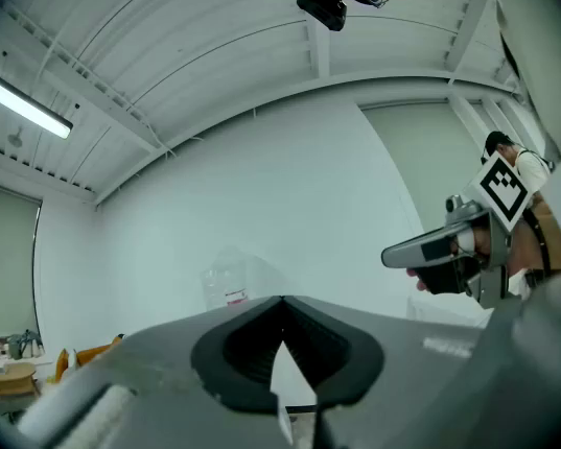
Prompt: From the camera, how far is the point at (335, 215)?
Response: The range from the camera to the point at (335, 215) is 103.6 centimeters.

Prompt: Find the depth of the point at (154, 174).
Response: The camera sees the point at (154, 174) at a depth of 153.9 centimeters.

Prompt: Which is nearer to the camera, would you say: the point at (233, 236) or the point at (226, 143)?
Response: Looking at the point at (233, 236) and the point at (226, 143), the camera sits closer to the point at (233, 236).

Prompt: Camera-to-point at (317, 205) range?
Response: The point at (317, 205) is at a depth of 107.4 centimeters.

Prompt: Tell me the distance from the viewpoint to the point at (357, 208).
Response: The point at (357, 208) is at a depth of 101.3 centimeters.

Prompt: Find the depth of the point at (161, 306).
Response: The point at (161, 306) has a depth from the camera of 122.5 centimeters.

